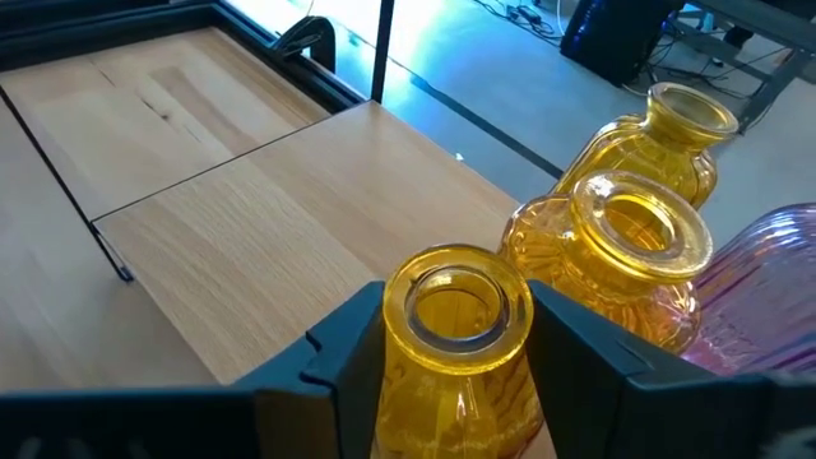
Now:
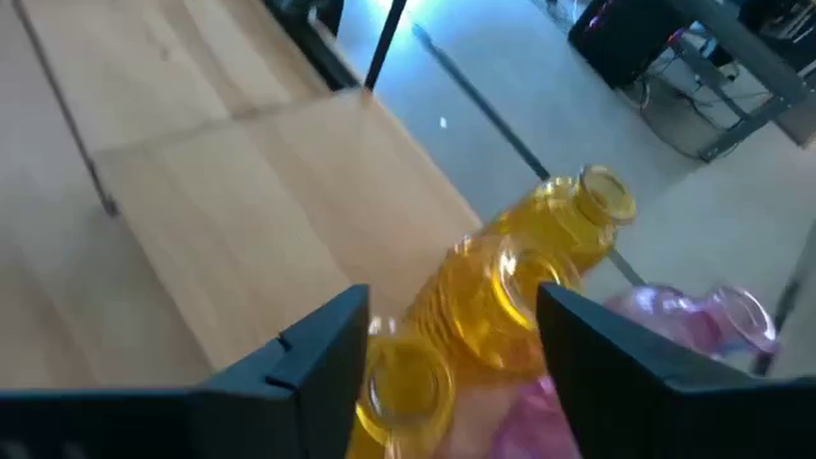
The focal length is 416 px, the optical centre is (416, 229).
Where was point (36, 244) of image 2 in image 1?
[46, 328]
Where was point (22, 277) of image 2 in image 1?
[31, 367]
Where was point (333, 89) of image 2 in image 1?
[339, 111]
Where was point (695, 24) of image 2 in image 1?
[687, 7]
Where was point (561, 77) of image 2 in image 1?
[564, 87]
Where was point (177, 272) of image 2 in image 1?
[196, 321]
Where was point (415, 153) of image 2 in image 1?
[439, 151]
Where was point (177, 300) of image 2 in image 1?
[200, 354]
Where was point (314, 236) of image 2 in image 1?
[347, 255]
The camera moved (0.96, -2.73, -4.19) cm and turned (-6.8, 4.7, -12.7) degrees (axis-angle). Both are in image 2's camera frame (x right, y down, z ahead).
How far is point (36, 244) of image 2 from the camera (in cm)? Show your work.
Match in image 1: (46, 328)
Lens distortion: small
With the camera's turn undone = (46, 328) rotated by (6.8, -4.7, 12.7) degrees = (-24, 190)
Shift in x = -24 - 36 = -60 px
Pixels from centre = -24 - 416 = -440 px
Depth = (focal length * move right - pixels from centre * move ahead) / shift = (416 * 0.96 - (-440) * (-4.19)) / (-60) = (399.36 - 1843.6) / (-60) = -1444.24 / (-60) = 24.1 cm
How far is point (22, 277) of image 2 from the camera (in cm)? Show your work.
Match in image 1: (31, 367)
Lens distortion: small
With the camera's turn undone = (31, 367) rotated by (6.8, -4.7, 12.7) degrees = (-46, 228)
Shift in x = -46 - 22 = -68 px
Pixels from centre = -46 - 416 = -462 px
Depth = (focal length * move right - pixels from centre * move ahead) / shift = (416 * 0.96 - (-462) * (-4.19)) / (-68) = (399.36 - 1935.78) / (-68) = -1536.42 / (-68) = 22.6 cm
